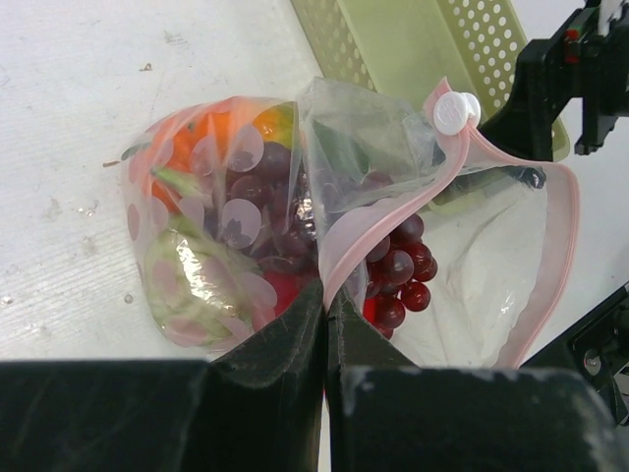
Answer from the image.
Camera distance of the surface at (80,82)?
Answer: 35.7 centimeters
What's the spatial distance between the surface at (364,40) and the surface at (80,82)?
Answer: 28.1 centimeters
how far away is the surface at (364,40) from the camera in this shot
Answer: 46.3 centimeters
